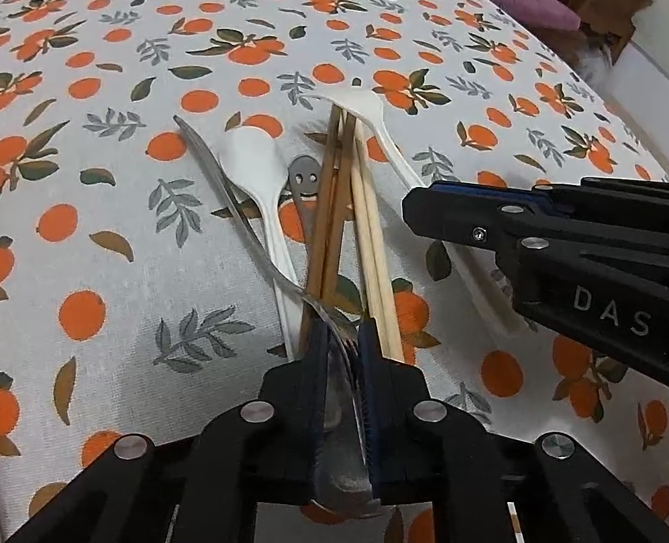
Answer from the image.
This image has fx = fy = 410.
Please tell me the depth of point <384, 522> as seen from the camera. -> 12.6 cm.
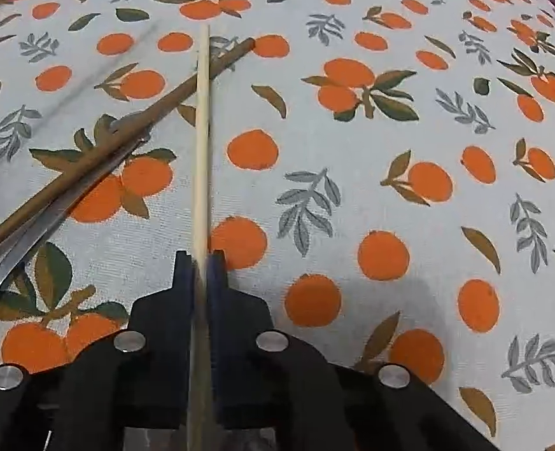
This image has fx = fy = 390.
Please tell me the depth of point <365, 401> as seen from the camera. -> 7.8 cm.
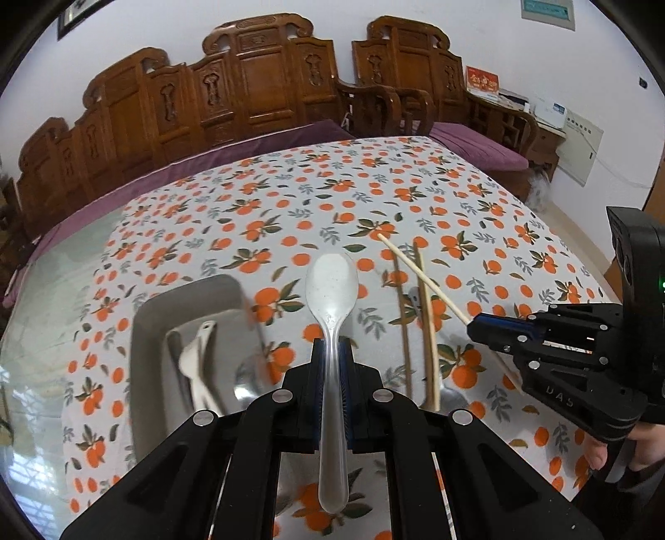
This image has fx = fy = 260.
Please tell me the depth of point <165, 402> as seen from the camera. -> 19.2 cm.
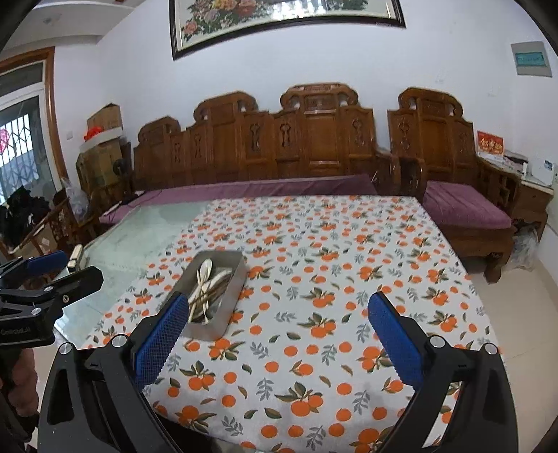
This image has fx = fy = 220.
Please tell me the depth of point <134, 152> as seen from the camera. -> 177.8 cm.
